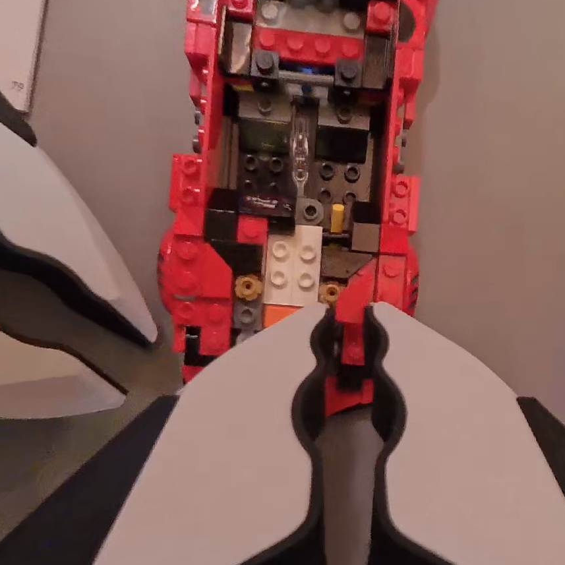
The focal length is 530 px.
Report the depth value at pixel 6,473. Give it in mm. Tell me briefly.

Pixel 6,473 has a depth from the camera of 173 millimetres.

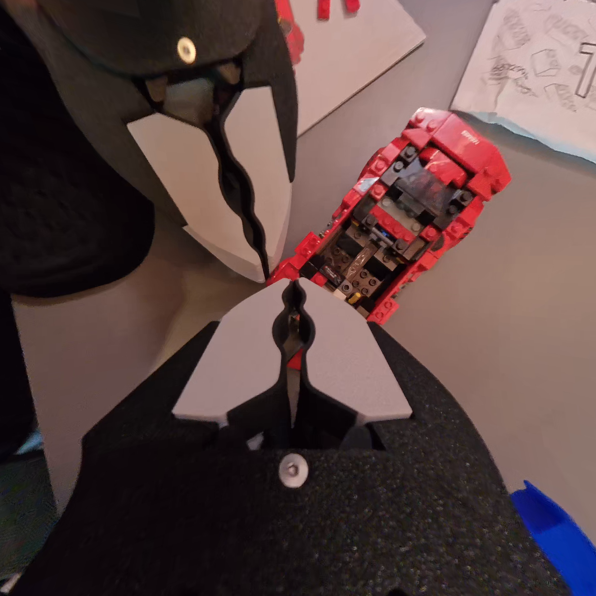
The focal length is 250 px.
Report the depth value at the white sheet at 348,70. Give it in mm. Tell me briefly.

The white sheet at 348,70 has a depth from the camera of 172 millimetres.

